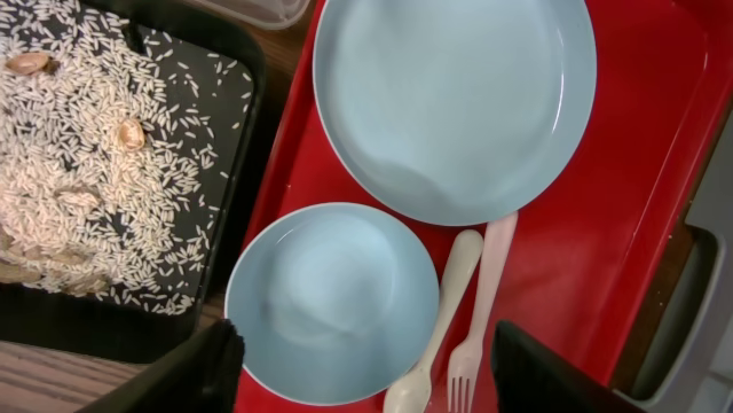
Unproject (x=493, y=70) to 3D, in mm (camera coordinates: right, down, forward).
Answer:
(84, -92, 248)

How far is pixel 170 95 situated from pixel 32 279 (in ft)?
0.438

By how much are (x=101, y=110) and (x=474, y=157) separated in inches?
9.06

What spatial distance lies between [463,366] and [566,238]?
0.125 metres

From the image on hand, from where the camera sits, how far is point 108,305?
0.740 feet

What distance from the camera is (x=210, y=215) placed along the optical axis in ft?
0.754

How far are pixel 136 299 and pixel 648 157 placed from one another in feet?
1.243

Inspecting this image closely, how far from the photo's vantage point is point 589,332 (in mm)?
301

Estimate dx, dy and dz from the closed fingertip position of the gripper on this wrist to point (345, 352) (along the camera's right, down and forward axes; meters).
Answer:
(-0.014, 0.064, 0.155)

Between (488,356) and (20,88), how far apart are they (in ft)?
1.127

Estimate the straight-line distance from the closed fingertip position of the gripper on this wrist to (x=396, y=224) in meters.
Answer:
0.121

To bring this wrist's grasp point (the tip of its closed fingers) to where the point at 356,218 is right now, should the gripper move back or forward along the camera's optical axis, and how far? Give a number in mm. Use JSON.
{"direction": "forward", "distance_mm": 139}

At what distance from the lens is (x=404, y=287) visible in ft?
0.812

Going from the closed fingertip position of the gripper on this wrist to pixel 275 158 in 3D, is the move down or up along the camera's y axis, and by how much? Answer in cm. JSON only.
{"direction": "up", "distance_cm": 6.3}

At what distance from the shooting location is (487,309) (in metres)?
0.272

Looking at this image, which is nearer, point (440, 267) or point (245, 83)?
point (245, 83)

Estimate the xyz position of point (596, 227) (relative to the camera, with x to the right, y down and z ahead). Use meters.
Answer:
(0.178, 0.015, 0.286)

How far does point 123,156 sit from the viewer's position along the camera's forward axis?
212 millimetres

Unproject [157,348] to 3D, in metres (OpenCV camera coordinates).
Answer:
(-0.120, 0.080, 0.211)

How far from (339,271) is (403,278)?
0.141 ft

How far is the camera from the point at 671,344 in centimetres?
29.7

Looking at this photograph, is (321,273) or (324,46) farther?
(321,273)

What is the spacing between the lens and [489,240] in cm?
26.4

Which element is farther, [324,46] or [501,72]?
[501,72]

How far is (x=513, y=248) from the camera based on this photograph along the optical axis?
275 mm
